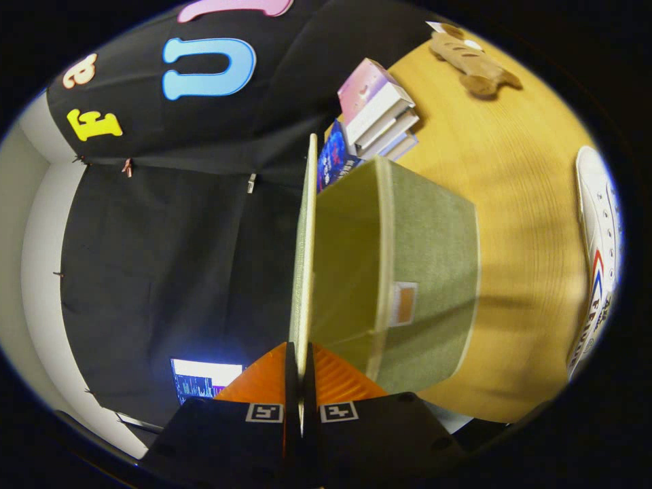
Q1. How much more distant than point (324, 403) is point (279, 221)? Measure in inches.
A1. approximately 37.3 in

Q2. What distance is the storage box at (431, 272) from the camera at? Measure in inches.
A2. approximately 7.5 in

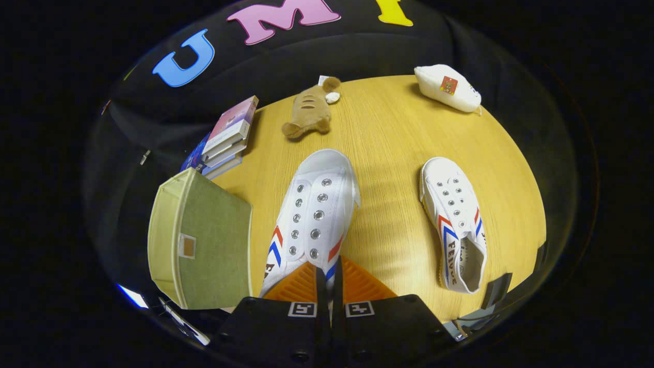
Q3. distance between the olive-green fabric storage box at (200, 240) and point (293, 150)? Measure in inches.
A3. approximately 12.1 in

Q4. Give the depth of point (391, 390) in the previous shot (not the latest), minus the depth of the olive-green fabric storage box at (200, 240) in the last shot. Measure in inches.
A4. -1.4 in

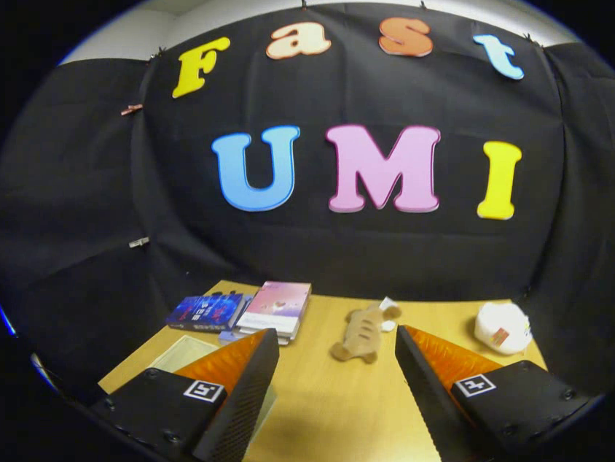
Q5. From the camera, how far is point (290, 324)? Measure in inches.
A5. approximately 21.3 in

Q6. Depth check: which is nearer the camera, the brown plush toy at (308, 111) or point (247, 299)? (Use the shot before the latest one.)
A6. point (247, 299)

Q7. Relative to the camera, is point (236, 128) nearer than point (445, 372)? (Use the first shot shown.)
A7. no

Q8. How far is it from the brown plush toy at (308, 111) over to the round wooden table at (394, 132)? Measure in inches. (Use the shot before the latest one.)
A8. approximately 8.1 in

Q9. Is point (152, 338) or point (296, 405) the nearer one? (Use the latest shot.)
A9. point (296, 405)

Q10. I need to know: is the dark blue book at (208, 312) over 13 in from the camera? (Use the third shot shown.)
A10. yes

